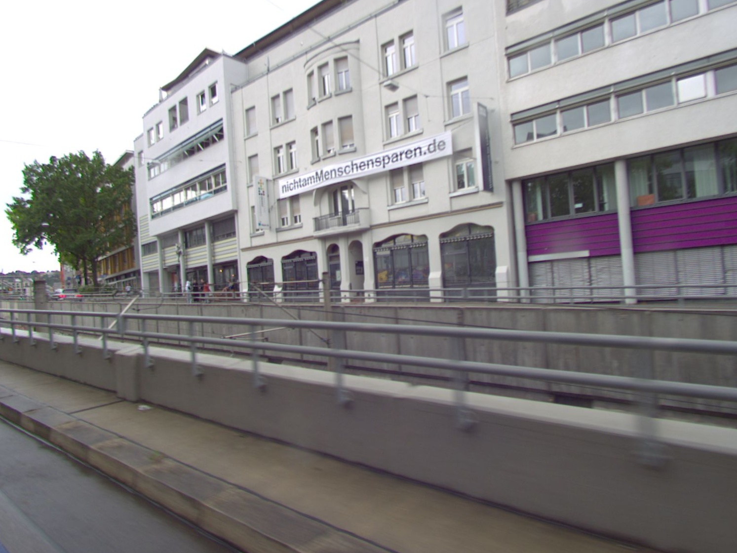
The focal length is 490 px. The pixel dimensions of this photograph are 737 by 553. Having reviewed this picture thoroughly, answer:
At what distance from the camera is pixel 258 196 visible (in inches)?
1306

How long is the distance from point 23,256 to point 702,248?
78.6 metres

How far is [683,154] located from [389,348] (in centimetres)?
1475

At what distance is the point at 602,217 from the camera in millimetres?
21287

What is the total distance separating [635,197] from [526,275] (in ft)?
17.7

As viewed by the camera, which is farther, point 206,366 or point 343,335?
point 206,366

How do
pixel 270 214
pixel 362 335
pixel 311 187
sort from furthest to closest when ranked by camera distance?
pixel 270 214 > pixel 311 187 > pixel 362 335

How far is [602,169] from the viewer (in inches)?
851

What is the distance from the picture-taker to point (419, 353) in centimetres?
1281

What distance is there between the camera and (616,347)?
9820 millimetres

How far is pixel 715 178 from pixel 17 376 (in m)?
22.7

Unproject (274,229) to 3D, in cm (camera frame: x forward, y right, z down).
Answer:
(3349, -646, -309)

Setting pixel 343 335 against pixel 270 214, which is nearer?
pixel 343 335

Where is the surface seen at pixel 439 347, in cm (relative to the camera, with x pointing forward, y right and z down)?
(1243, 177, 173)

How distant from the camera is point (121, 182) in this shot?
196 ft

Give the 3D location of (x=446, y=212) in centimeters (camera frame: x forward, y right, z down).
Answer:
(2504, 395, -317)

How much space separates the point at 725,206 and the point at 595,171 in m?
4.87

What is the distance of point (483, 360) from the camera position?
457 inches

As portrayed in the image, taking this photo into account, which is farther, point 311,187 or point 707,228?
point 311,187

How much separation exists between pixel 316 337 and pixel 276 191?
65.8 ft

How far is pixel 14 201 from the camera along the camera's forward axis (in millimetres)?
62287

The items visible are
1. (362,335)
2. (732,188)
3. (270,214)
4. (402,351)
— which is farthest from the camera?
(270,214)

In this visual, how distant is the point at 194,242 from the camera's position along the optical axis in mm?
44330
